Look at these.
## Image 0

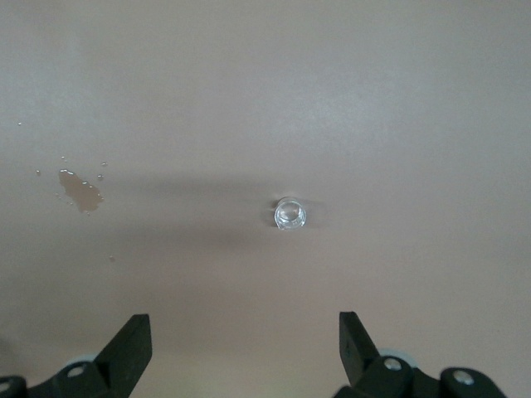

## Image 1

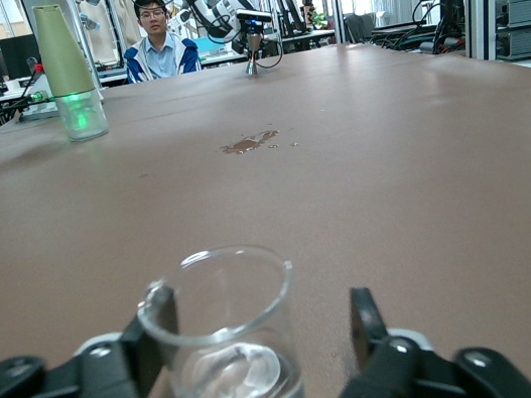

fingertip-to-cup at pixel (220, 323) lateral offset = left: 2.3 cm
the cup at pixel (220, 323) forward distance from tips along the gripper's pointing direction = 2.9 cm
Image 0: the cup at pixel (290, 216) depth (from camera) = 58.2 cm
